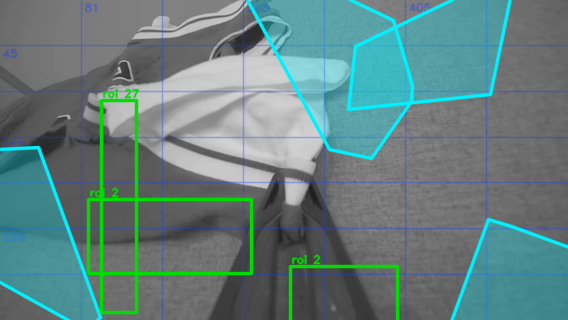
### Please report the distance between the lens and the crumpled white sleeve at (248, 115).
110 millimeters

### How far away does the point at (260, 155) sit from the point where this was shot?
107 millimeters

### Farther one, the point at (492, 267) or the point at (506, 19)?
the point at (506, 19)

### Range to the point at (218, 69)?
124 millimeters

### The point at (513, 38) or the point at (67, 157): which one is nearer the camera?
the point at (513, 38)

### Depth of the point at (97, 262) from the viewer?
112 millimeters

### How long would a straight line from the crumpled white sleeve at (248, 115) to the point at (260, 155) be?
21 millimeters

